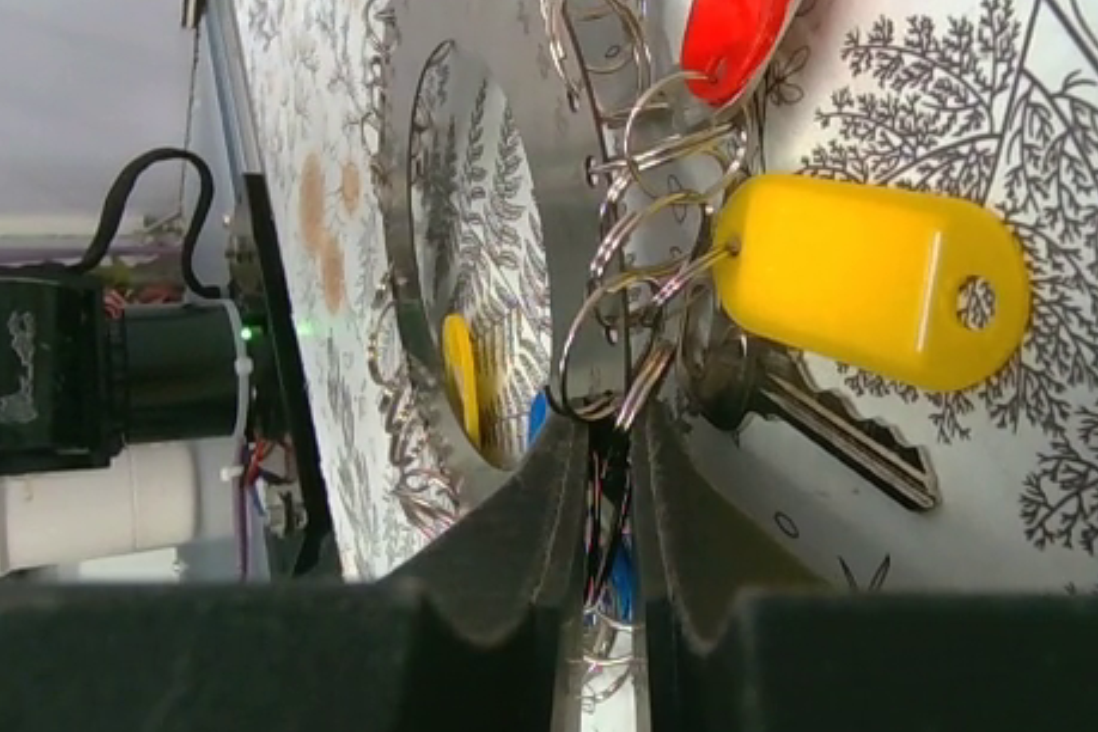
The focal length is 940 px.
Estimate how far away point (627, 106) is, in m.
0.141
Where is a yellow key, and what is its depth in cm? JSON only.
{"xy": [848, 271], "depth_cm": 11.1}
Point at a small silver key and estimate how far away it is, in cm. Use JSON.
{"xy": [747, 374], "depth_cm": 13.6}
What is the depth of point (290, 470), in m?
0.388
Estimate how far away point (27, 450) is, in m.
0.358
